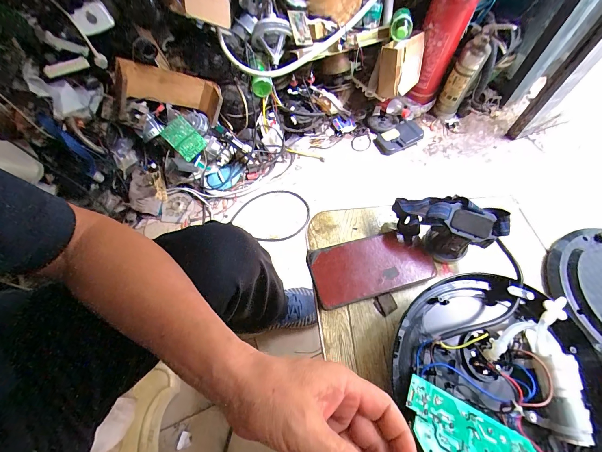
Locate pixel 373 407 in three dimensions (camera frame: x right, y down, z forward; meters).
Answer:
(0.056, 0.141, 0.221)

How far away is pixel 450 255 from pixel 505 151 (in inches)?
40.98

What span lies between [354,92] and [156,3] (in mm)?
693

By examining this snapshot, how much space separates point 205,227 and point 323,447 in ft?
0.91

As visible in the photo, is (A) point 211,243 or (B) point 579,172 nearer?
(A) point 211,243

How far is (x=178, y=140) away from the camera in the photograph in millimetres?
936

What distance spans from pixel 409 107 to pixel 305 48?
0.51 metres

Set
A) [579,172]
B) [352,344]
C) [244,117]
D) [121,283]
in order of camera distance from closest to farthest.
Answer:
1. [121,283]
2. [352,344]
3. [244,117]
4. [579,172]

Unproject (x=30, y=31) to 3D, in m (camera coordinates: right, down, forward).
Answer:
(-0.657, -0.471, 0.691)

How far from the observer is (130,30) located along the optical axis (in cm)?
78.5

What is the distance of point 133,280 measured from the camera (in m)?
0.26

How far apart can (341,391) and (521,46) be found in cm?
136.5

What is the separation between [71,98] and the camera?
80.7cm

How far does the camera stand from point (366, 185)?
3.643 ft

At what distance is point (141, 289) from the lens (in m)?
0.26

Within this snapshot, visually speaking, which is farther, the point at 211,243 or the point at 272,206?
the point at 272,206

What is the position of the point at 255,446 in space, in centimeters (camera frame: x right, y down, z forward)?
(-10.7, 51.3, 66.4)

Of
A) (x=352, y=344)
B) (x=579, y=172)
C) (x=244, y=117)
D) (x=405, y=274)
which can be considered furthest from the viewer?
(x=579, y=172)

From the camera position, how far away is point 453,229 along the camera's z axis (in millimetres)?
352

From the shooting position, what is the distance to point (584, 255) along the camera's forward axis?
39.5 centimetres

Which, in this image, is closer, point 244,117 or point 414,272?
point 414,272

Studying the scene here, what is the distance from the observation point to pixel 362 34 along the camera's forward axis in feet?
3.09

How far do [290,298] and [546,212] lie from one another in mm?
1081
